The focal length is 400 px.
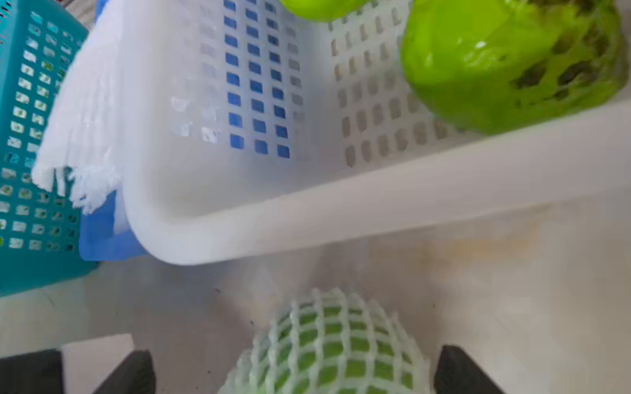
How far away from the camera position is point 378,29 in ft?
0.698

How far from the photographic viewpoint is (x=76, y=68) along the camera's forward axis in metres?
0.186

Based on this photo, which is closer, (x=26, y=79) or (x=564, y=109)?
(x=564, y=109)

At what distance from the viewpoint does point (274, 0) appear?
0.219 m

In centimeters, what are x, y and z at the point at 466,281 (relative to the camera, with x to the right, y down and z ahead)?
(6.5, 3.3, 18.2)

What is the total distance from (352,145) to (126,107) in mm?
113

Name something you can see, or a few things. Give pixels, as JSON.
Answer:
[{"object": "foam net", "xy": [331, 388]}]

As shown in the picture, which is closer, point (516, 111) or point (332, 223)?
point (332, 223)

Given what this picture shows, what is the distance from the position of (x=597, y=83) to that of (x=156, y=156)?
14.9 cm

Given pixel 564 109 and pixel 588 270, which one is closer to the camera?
pixel 564 109

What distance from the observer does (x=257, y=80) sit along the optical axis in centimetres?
19.5

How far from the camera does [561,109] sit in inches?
4.87

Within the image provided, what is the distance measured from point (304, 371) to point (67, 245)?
25.3cm

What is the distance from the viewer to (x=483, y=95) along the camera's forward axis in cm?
12.6

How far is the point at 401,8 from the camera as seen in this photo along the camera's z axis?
208 millimetres

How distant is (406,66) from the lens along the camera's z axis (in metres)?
0.143

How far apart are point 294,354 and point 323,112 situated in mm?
124

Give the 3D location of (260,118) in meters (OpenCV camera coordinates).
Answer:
(-0.027, -0.036, 0.191)
